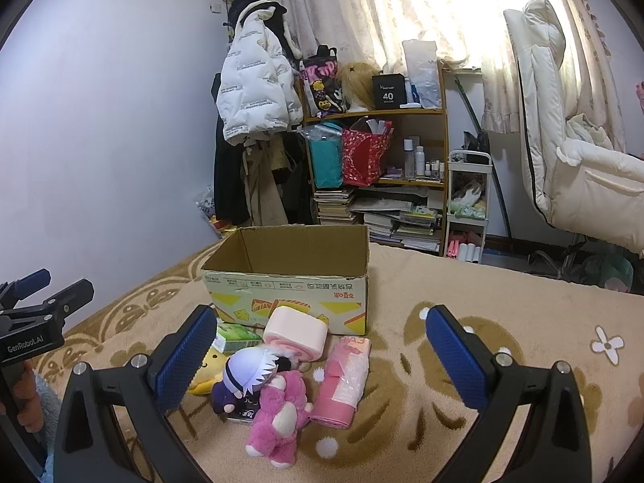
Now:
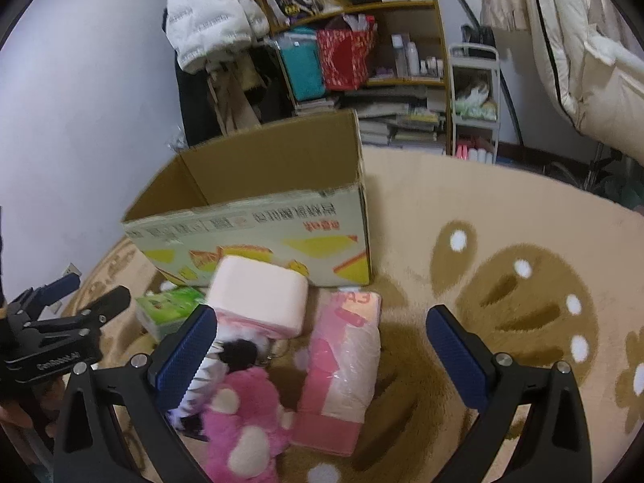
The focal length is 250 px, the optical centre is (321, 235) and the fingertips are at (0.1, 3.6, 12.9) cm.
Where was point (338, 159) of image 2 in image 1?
[353, 256]
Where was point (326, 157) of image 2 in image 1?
[345, 253]
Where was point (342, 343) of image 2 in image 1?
[347, 362]
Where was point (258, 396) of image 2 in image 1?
[296, 385]
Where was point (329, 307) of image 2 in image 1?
[339, 345]
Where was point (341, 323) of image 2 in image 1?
[346, 352]
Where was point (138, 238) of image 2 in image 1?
[213, 283]
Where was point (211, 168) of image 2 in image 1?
[262, 245]
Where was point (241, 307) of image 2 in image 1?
[290, 335]
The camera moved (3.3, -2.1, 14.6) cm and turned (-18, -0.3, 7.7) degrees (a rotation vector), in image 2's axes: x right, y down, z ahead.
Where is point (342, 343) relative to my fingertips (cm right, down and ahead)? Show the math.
In image 1: (347, 362)
Lens distortion: too large to triangulate
Depth by eye: about 17.2 cm
Right of the camera: about 1.5 cm
Down from the camera: about 8.0 cm
From the fingertips = (right, down, depth) - fingertips = (1.5, 8.0, 17.2) - (0.1, 3.6, 12.9) = (1.4, 4.4, 4.3) cm
Between the fingers? no
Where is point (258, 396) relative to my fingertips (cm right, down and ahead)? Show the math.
In image 1: (296, 385)
Lens distortion: large, but it mostly cancels out here
Without the rotation = (296, 385) rotated by (18, 0.3, -7.7) degrees = (313, 294)
Parallax in y = 294 - 396 = -102 px
Pixels from centre = 294 - 235 = 59 px
Depth = (focal length * move down - pixels from centre * move ahead) / parallax = (250 * (-2.1) - 59 * 14.6) / (-102) = (-525 - 861.4) / (-102) = -1386.4 / (-102) = 13.6 cm
Right of the camera: about -4.2 cm
Down from the camera: about 10.7 cm
From the fingertips = (right, down, depth) - fingertips = (-4.2, 10.7, 13.6) - (0.1, 3.6, 12.9) = (-4.3, 7.1, 0.7) cm
Between the fingers? no
